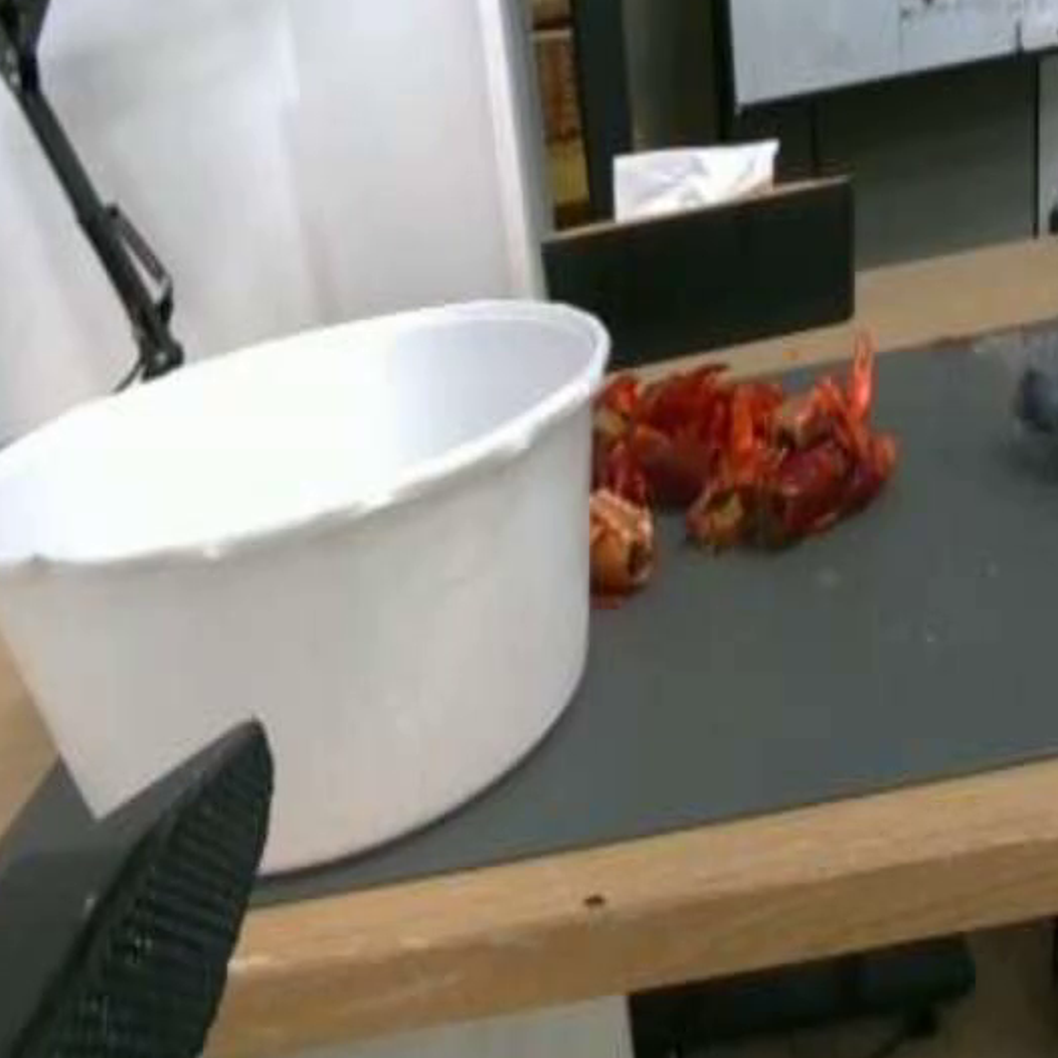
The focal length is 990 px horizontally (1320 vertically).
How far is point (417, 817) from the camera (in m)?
0.30
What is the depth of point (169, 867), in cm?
9.0
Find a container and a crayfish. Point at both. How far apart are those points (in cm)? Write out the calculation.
Container: at (379, 598), depth ~ 26.6 cm
Crayfish: at (761, 467), depth ~ 44.4 cm
Offset across the image ~ 14.4 cm
Depth offset = 44.4 - 26.6 = 17.8 cm
Distance = sqrt(offset across the image**2 + depth offset**2) = sqrt(14.4**2 + 17.8**2) = 22.9 cm
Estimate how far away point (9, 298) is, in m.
0.86
